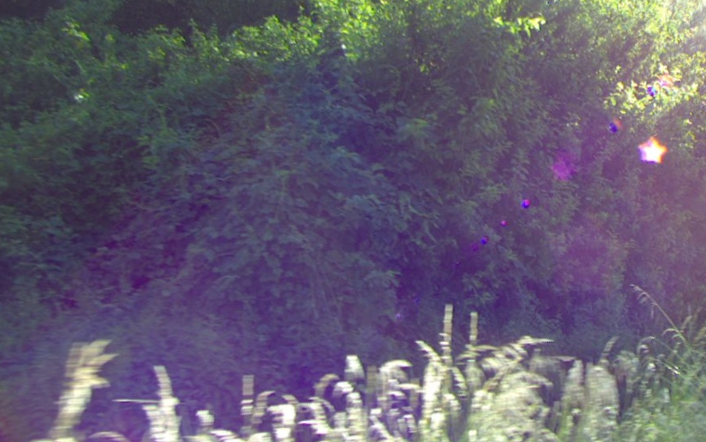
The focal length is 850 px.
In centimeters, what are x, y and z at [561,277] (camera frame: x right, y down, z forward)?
(246, 64, 982)

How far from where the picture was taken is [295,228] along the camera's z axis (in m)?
7.14

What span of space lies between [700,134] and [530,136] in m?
5.73

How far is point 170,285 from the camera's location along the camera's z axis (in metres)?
8.16

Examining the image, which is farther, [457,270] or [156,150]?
[457,270]

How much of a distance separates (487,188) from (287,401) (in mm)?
2993

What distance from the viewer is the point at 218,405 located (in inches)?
255

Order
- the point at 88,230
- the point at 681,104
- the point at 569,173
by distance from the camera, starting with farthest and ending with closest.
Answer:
the point at 681,104
the point at 569,173
the point at 88,230

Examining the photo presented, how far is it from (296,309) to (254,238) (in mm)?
663

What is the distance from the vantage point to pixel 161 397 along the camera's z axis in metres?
5.96

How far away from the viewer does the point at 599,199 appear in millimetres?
10076

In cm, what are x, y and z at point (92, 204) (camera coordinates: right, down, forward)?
(-281, -16, 955)

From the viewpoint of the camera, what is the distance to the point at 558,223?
31.3ft

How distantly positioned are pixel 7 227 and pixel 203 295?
218 cm

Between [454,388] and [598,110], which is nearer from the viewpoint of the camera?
[454,388]

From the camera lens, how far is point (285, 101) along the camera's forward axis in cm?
889

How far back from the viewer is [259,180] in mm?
7758

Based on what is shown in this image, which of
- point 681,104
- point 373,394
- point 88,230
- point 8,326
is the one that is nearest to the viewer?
point 8,326

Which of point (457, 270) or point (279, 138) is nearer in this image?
point (279, 138)

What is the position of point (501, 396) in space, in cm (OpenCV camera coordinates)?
(142, 160, 790)

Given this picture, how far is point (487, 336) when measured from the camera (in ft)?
26.4

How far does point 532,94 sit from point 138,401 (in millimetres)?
6244

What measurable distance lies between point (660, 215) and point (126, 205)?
715 centimetres
